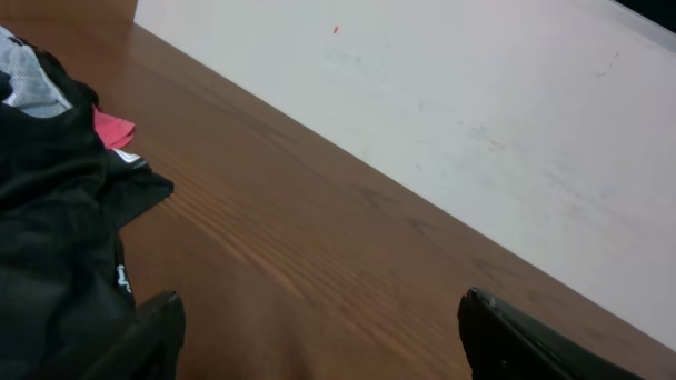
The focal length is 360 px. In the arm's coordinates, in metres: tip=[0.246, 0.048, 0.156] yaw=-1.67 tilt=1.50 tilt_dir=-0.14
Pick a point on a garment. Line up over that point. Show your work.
Garment: at (37, 97)
Spot straight below the gripper: below the image
Error right in the image ≈ -0.225 m
Error up in the image ≈ 0.263 m
Image right, in the arm's axes = (cos(yaw), sin(yaw)) = (cos(-1.67), sin(-1.67)) = (-0.099, -0.995)
Image up, in the arm's axes = (-sin(yaw), cos(yaw)) = (0.995, -0.099)
Move = error right × image right + error up × image up = -0.225 × (-0.099, -0.995) + 0.263 × (0.995, -0.099) = (0.284, 0.198) m
New position = tip + move = (0.246, 0.048) + (0.284, 0.198) = (0.530, 0.246) m
Length of the move = √(0.284² + 0.198²) = 0.346 m
Lined up to begin with (within 0.02 m)? 0.346 ≥ 0.02, so no
